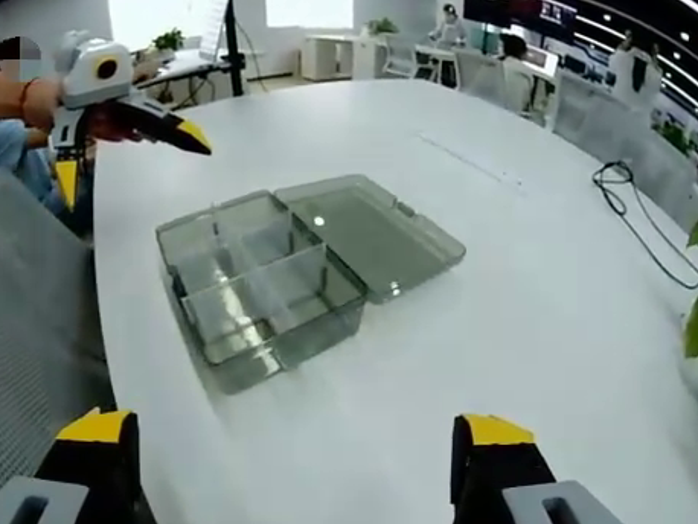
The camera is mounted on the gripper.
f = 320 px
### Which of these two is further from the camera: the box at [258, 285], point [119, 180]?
point [119, 180]

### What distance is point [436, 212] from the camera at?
38.0 cm

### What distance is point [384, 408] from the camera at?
19.8 cm

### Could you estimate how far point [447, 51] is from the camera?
313.2 cm

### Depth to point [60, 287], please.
22.1 cm

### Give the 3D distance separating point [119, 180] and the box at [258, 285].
38.6 cm

